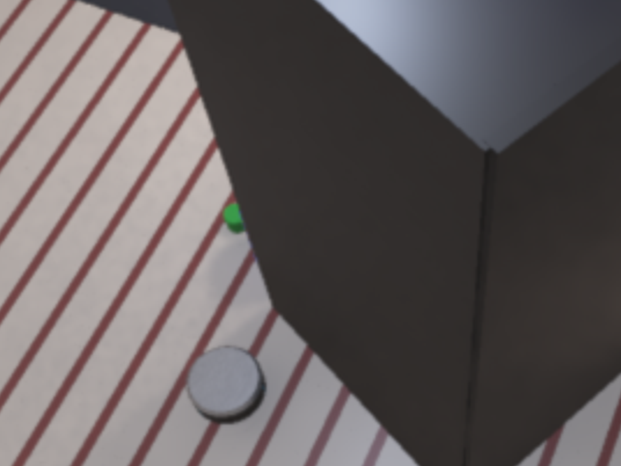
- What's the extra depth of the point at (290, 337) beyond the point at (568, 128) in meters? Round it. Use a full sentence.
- Seen from the camera, the point at (290, 337) lies further off than the point at (568, 128) by about 0.66 m.
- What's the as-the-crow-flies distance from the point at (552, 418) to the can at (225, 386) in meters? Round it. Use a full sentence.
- The vector from the point at (552, 418) to the can at (225, 386) has a length of 0.36 m.
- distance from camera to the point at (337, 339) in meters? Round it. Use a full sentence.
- The depth at the point at (337, 339) is 1.00 m.
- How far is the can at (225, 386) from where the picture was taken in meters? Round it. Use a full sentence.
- Seen from the camera, the can at (225, 386) lies at a depth of 1.10 m.
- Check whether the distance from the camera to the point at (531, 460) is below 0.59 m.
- no
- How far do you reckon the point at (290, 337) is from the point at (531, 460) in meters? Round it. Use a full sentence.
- The segment joining the point at (290, 337) and the point at (531, 460) has a length of 0.32 m.
